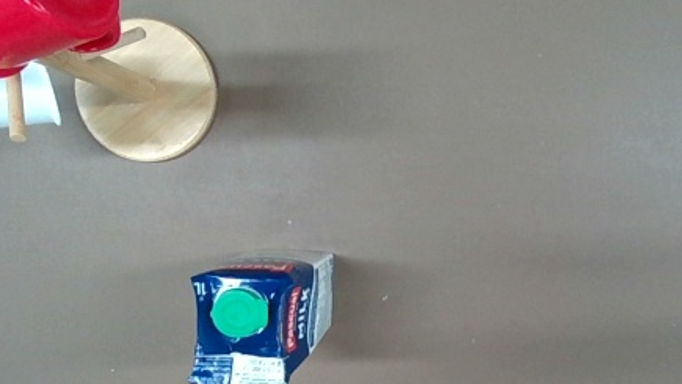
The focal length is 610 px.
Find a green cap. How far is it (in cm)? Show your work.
Location: (237, 307)
Endpoints: (210, 312), (267, 312)
Apparent span = 267 − 210 = 57 px
Real span ≈ 3.5 cm
Depth = focal length × real span ÷ apparent span = 610 × 3.5 ÷ 57 = 37.5 cm
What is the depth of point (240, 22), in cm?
54.6
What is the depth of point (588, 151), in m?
0.567
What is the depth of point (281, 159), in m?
0.564
